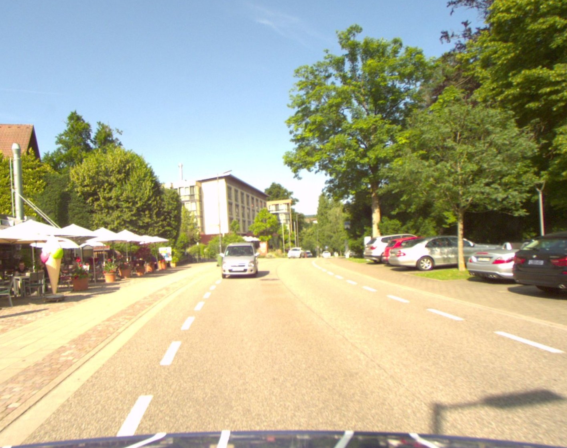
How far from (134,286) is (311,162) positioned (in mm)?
17532

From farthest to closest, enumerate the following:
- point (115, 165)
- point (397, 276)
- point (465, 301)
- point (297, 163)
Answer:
point (297, 163)
point (115, 165)
point (397, 276)
point (465, 301)

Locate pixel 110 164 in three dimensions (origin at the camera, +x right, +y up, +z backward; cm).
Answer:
(-1451, 492, -2865)

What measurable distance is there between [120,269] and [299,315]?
1346 centimetres

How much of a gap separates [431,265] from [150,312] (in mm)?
12189

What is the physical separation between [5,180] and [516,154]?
3077cm

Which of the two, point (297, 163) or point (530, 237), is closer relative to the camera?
point (297, 163)

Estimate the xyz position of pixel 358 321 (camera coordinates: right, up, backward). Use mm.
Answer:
(1494, -2052, -7870)

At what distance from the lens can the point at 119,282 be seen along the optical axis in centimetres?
1695

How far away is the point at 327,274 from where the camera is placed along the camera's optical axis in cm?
1869

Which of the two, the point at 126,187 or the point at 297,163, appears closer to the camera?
the point at 126,187

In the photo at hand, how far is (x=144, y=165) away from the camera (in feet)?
103

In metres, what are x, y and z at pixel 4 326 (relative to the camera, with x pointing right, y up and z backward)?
(-6.53, -2.36, -7.46)

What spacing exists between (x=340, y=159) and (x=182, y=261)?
15.7 meters

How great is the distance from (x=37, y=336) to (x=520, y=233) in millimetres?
60820

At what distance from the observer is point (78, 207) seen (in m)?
26.9

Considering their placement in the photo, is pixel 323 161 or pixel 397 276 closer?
pixel 397 276

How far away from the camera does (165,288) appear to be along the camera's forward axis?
1399cm

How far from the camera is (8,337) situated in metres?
6.48

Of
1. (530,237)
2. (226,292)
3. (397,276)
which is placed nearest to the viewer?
(226,292)

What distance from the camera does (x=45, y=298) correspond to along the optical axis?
12055mm

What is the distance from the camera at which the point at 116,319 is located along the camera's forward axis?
7.96 metres

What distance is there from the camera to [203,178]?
218ft
